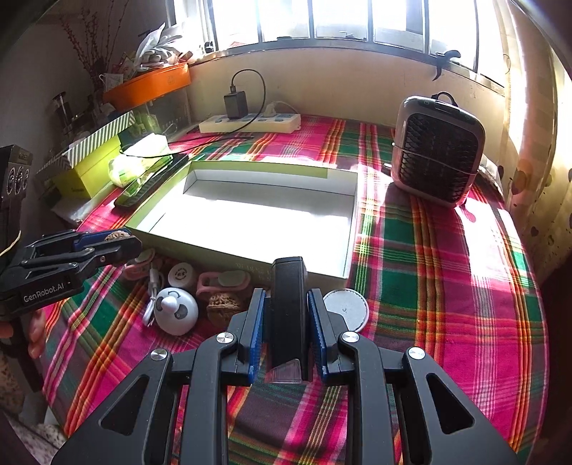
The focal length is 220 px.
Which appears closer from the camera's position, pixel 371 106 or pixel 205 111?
pixel 371 106

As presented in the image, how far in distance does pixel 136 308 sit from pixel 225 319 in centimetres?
10.7

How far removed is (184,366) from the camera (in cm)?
6.4

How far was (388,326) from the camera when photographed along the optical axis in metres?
0.153

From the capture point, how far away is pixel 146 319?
0.158 m

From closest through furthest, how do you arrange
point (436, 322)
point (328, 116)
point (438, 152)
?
point (436, 322) < point (438, 152) < point (328, 116)

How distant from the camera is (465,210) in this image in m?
0.237

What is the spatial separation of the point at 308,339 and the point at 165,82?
2.077 feet

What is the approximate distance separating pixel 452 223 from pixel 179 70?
69.5 cm

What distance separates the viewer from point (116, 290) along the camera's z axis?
0.192 m

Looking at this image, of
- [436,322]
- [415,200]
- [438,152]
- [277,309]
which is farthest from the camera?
[415,200]

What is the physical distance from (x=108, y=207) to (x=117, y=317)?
0.250m

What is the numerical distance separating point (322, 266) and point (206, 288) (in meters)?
0.103

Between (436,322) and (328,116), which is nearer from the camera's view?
(436,322)

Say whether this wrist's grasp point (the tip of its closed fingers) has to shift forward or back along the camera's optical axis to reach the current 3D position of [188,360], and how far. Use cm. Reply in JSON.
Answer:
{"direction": "back", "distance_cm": 6.2}

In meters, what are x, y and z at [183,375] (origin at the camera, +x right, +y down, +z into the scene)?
(-0.036, 0.048, 0.061)

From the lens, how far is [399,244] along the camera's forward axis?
0.207m

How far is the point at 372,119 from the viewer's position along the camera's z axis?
46.1 centimetres

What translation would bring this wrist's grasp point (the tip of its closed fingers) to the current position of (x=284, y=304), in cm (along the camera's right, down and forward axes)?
(-0.1, -0.5, -2.5)

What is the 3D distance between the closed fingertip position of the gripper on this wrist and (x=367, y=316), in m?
0.056

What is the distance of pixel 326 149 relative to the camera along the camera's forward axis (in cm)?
36.2

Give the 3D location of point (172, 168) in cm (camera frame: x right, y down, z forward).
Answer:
(-20.1, -12.8, 34.5)

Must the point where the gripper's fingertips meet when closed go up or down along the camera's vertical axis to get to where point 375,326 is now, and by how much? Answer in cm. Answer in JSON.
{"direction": "down", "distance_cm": 3.2}

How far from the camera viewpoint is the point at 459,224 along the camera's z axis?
0.220 metres

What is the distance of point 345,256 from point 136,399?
192 millimetres

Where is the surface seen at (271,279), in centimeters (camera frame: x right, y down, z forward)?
(-0.7, 2.1, 11.6)

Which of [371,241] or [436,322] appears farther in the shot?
[371,241]
